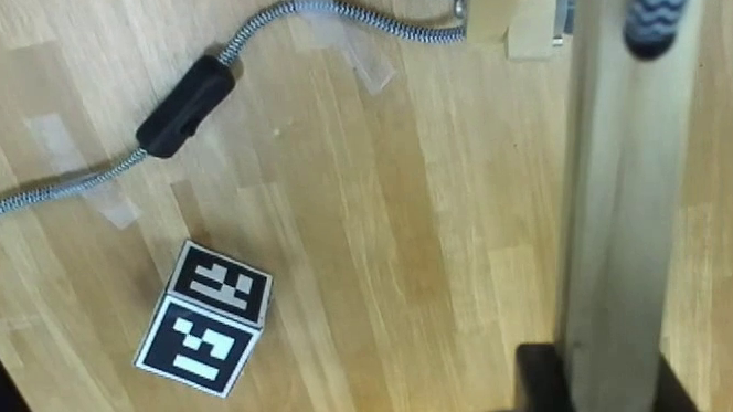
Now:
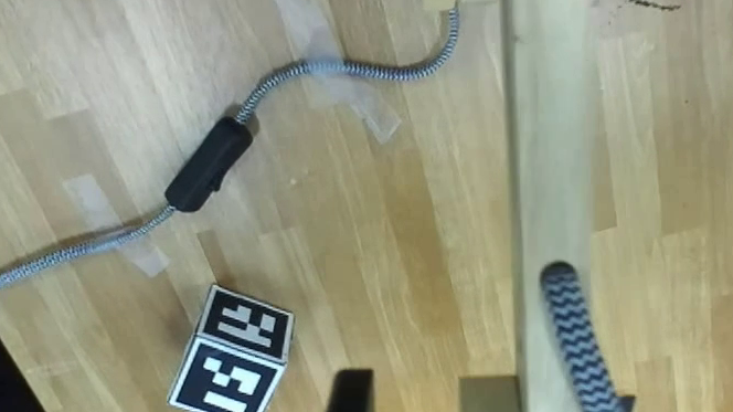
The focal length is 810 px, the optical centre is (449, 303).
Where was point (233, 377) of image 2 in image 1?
[205, 340]
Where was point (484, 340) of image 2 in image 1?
[473, 313]
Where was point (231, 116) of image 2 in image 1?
[211, 55]
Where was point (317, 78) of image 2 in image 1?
[305, 19]
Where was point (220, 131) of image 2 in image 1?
[198, 72]
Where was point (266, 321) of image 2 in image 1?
[243, 282]
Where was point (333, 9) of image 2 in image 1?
out of view
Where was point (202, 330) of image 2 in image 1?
[173, 289]
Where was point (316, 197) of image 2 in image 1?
[300, 150]
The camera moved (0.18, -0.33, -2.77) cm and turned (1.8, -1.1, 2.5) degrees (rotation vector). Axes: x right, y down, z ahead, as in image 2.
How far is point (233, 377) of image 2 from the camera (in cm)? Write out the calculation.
Same point in image 1: (205, 340)
Lens distortion: small
Without the rotation = (205, 340) rotated by (-1.8, 1.1, -2.5) degrees = (224, 376)
Disparity in x = 224 - 233 = -9 px, too small to triangulate
Estimated depth: about 45.5 cm
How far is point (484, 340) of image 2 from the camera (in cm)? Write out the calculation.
Same point in image 1: (473, 313)
Lens distortion: small
Without the rotation = (473, 313) rotated by (-1.8, 1.1, -2.5) degrees = (490, 337)
Disparity in x = 490 - 484 = 6 px, too small to triangulate
Estimated depth: about 52.1 cm
